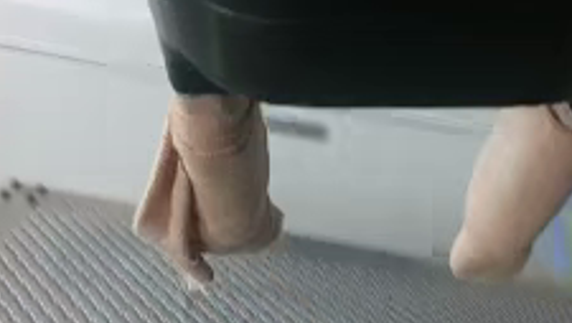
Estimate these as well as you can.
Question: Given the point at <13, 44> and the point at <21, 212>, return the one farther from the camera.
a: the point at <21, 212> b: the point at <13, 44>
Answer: b: the point at <13, 44>

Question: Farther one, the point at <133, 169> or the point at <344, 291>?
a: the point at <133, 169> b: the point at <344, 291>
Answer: a: the point at <133, 169>

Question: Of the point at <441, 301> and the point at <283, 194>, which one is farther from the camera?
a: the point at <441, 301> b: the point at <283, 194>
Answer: b: the point at <283, 194>

